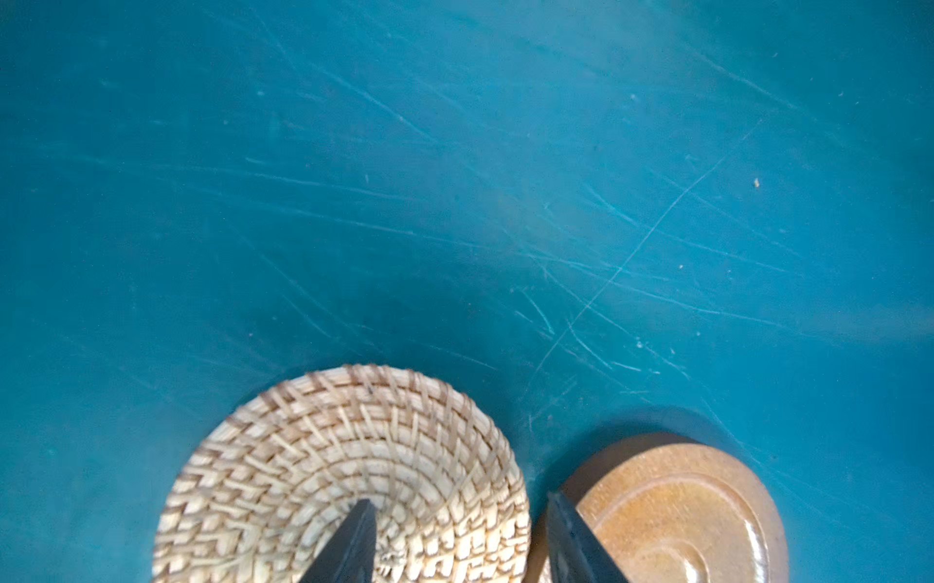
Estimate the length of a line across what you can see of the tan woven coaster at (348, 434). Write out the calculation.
True size ≈ 9.4 cm
Opposite edges: (179, 474), (521, 474)
Size in pixels = 521 - 179 = 342 px
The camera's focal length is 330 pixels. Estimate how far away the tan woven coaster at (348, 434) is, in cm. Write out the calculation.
Distance = focal length × true size / size in pixels = 330 × 9.4 / 342 = 9.1 cm
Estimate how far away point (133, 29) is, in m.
0.082
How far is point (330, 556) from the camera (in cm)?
7.1
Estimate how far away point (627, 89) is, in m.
0.113
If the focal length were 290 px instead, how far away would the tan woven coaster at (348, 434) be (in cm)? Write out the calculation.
Distance = focal length × true size / size in pixels = 290 × 9.4 / 342 = 8.0 cm
